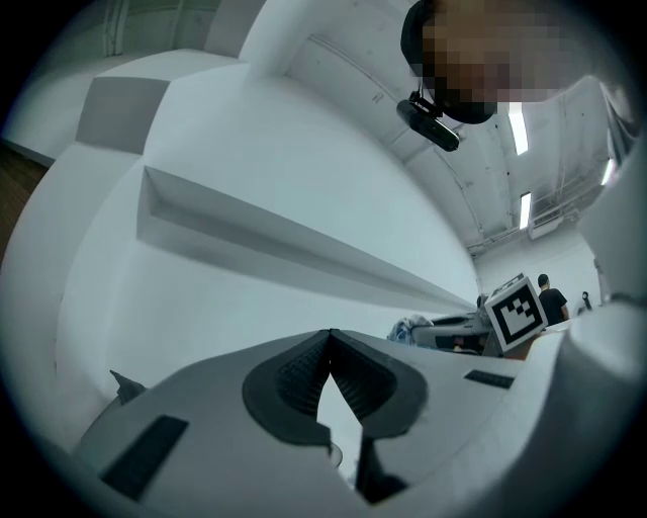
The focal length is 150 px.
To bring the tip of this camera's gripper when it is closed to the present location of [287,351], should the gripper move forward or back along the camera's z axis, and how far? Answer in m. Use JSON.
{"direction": "back", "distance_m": 0.034}

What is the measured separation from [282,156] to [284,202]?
0.218 metres

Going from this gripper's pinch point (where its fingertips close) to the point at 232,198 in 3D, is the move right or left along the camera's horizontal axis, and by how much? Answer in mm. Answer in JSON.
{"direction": "left", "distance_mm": 249}

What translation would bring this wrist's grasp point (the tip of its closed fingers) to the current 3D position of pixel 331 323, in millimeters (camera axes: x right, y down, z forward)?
(13, 199, 443)

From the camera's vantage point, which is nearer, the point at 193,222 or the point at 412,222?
the point at 193,222

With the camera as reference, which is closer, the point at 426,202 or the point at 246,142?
the point at 246,142

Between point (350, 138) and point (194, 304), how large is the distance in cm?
125.7

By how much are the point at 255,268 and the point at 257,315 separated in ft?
0.481

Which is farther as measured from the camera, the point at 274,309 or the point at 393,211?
the point at 393,211

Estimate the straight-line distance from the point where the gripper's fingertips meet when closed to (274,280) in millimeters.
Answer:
420

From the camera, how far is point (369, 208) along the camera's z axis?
679 millimetres

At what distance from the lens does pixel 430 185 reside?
1.853 metres

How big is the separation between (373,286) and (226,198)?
71.8cm

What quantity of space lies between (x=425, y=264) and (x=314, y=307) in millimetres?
754

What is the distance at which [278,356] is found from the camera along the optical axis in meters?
0.070

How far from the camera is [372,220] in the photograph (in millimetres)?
661

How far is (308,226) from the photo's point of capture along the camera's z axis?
0.442 metres

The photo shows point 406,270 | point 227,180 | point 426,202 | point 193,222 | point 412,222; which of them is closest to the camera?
point 227,180

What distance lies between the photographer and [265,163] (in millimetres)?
427

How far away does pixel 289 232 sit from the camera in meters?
0.471

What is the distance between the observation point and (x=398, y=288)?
2.905ft

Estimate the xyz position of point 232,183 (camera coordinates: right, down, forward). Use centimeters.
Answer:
(-24.7, -19.4, 34.5)

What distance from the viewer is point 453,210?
85.24 inches

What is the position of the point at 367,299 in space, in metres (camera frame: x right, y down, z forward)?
(0.200, 0.206, 0.702)

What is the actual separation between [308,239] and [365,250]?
21.2cm

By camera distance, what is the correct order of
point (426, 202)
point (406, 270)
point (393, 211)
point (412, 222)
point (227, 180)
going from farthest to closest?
point (426, 202) → point (412, 222) → point (393, 211) → point (406, 270) → point (227, 180)

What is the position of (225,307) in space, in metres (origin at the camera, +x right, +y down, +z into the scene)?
(-0.285, 0.144, 0.380)
